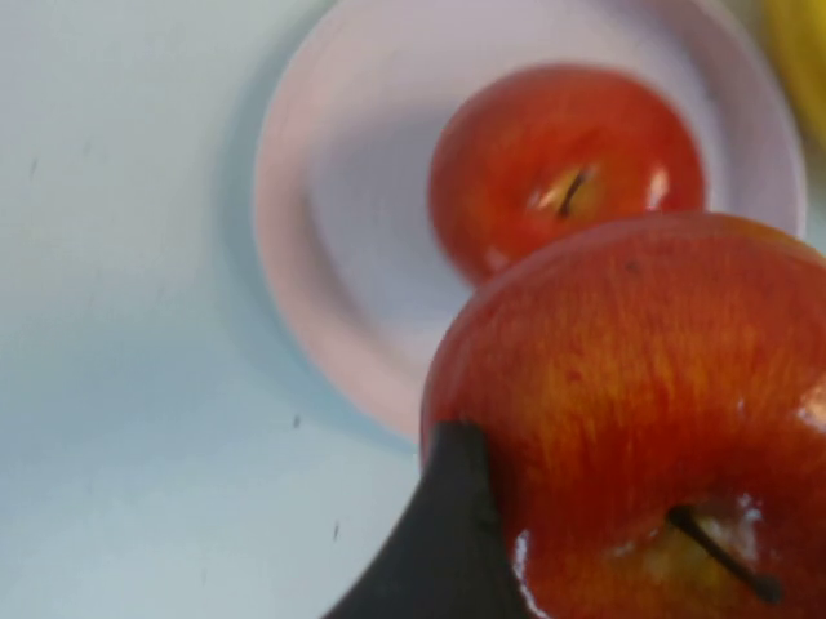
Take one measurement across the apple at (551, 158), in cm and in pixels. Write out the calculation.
Actual size ~ 7.2 cm
Opposite edges: (429, 199), (678, 117)
Size in the image = sqrt((678 - 429)**2 + (199 - 117)**2) = 262 px
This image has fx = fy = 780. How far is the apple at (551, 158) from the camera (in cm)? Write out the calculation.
Distance from the camera = focal length * actual size / size in the image = 780 * 7.2 / 262 = 21.4 cm
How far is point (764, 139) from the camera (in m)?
0.254
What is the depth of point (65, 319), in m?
0.339
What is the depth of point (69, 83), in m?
0.318
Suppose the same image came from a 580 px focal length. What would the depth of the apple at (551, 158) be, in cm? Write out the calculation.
Distance from the camera = focal length * actual size / size in the image = 580 * 7.2 / 262 = 15.9 cm
